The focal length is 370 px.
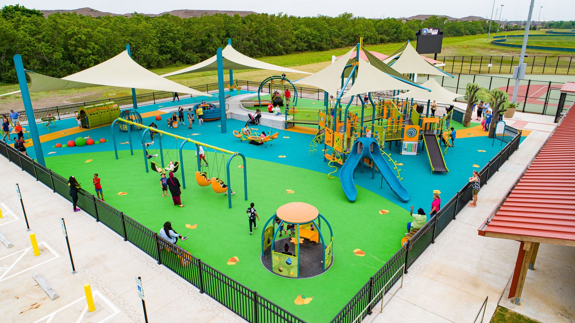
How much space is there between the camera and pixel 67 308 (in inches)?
355

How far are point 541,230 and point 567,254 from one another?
14.5 feet

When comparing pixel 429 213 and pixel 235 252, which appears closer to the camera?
pixel 235 252

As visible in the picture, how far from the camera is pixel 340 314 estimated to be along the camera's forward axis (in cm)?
758

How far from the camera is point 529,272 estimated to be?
1018 centimetres

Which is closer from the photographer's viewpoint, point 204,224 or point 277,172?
point 204,224

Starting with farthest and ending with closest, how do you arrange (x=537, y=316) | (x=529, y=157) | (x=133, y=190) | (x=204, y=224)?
(x=529, y=157) > (x=133, y=190) > (x=204, y=224) > (x=537, y=316)

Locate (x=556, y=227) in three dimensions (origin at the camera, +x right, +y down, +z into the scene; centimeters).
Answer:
(572, 141, 783)

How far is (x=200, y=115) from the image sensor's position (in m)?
27.2

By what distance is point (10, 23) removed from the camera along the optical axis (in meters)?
47.5

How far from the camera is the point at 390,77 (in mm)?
18047

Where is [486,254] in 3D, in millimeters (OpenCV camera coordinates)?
(5993, 2795, 11117)

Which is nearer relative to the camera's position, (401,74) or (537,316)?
(537,316)

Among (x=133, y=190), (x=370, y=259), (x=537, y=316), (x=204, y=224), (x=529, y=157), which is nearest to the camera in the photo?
(x=537, y=316)

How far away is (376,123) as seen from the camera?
70.1ft

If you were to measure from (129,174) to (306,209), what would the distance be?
10.6 metres

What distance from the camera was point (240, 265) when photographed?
10.7 m

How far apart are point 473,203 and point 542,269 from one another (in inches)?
169

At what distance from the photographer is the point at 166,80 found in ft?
74.0

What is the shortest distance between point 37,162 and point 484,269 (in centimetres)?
1854

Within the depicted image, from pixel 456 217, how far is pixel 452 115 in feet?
54.9

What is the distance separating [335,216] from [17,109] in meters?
32.5

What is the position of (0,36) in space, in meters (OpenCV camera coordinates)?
(-35.66, -15.55, 45.81)
